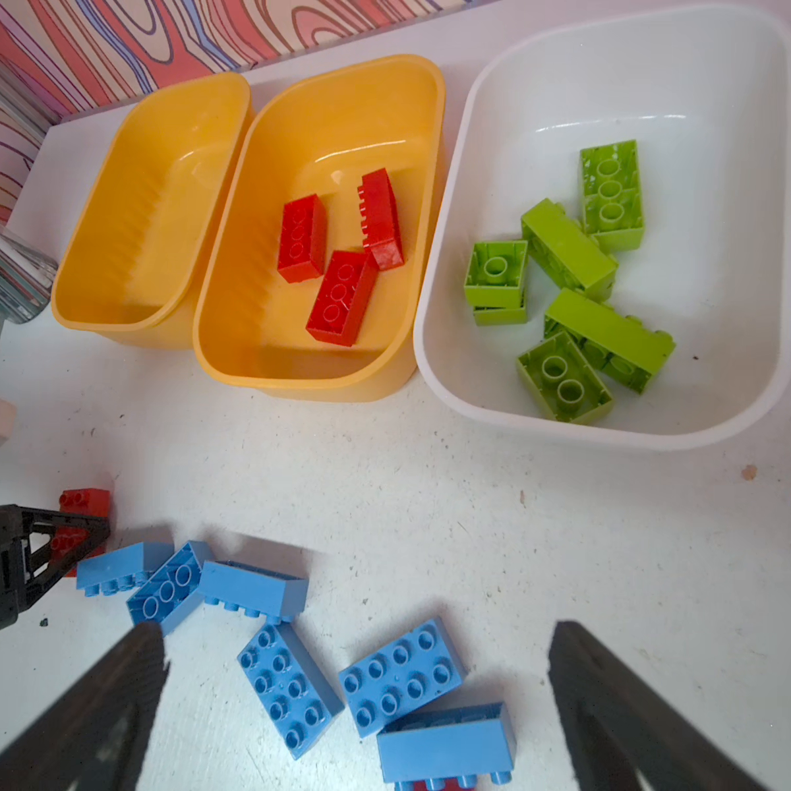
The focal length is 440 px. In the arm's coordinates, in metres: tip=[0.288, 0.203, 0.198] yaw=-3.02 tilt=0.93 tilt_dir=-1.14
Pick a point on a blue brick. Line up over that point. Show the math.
Blue brick: at (413, 671)
Spot straight below the gripper: (472, 611)
Gap right in the picture: about -0.032 m
Gap up in the picture: about -0.027 m
Picture right, in the arm's axes = (cos(yaw), sin(yaw)) = (cos(-3.02), sin(-3.02)) = (-0.993, -0.121)
Picture up, in the arm's axes = (-sin(yaw), cos(yaw)) = (0.121, -0.993)
Move = gap right * picture right + gap up * picture up = -0.032 * (-0.993, -0.121) + (-0.027) * (0.121, -0.993) = (0.029, 0.031) m
New position = tip + move = (0.288, 0.203) + (0.029, 0.031) = (0.317, 0.234) m
Distance to move = sqrt(0.029^2 + 0.031^2) = 0.042 m
Lined up already (within 0.02 m)? 0.042 >= 0.02, so no
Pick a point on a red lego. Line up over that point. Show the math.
Red lego: at (347, 284)
Spot straight below the gripper: (472, 611)
Gap right in the picture: about -0.062 m
Gap up in the picture: about 0.206 m
Picture right, in the arm's axes = (cos(yaw), sin(yaw)) = (cos(-3.02), sin(-3.02)) = (-0.993, -0.121)
Picture up, in the arm's axes = (-sin(yaw), cos(yaw)) = (0.121, -0.993)
Move = gap right * picture right + gap up * picture up = -0.062 * (-0.993, -0.121) + 0.206 * (0.121, -0.993) = (0.086, -0.197) m
New position = tip + move = (0.288, 0.203) + (0.086, -0.197) = (0.374, 0.006) m
Distance to move = sqrt(0.086^2 + (-0.197)^2) = 0.215 m
Lined up already (within 0.02 m)? 0.215 >= 0.02, so no
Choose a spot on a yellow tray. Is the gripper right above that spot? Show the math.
Yellow tray: at (352, 122)
Spot straight below the gripper: (472, 611)
Gap right in the picture: about -0.054 m
Gap up in the picture: about 0.351 m
Picture right, in the arm's axes = (cos(yaw), sin(yaw)) = (cos(-3.02), sin(-3.02)) = (-0.993, -0.121)
Picture up, in the arm's axes = (-sin(yaw), cos(yaw)) = (0.121, -0.993)
Move = gap right * picture right + gap up * picture up = -0.054 * (-0.993, -0.121) + 0.351 * (0.121, -0.993) = (0.096, -0.342) m
New position = tip + move = (0.288, 0.203) + (0.096, -0.342) = (0.384, -0.139) m
Distance to move = sqrt(0.096^2 + (-0.342)^2) = 0.355 m
Lined up (within 0.02 m)? 0.355 >= 0.02, so no
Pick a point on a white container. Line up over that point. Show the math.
White container: at (686, 78)
Spot straight below the gripper: (472, 611)
Gap right in the picture: about 0.168 m
Gap up in the picture: about 0.284 m
Picture right, in the arm's axes = (cos(yaw), sin(yaw)) = (cos(-3.02), sin(-3.02)) = (-0.993, -0.121)
Picture up, in the arm's axes = (-sin(yaw), cos(yaw)) = (0.121, -0.993)
Move = gap right * picture right + gap up * picture up = 0.168 * (-0.993, -0.121) + 0.284 * (0.121, -0.993) = (-0.132, -0.302) m
New position = tip + move = (0.288, 0.203) + (-0.132, -0.302) = (0.156, -0.099) m
Distance to move = sqrt((-0.132)^2 + (-0.302)^2) = 0.330 m
Lined up already (within 0.02 m)? 0.330 >= 0.02, so no
